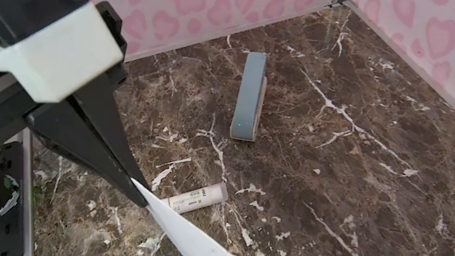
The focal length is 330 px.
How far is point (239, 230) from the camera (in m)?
0.455
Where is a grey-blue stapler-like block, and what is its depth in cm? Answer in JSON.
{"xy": [247, 113], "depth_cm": 51.3}
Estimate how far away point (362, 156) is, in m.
0.524
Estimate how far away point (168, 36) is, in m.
0.754
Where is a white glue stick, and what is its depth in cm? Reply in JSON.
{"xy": [212, 194], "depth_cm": 46.1}
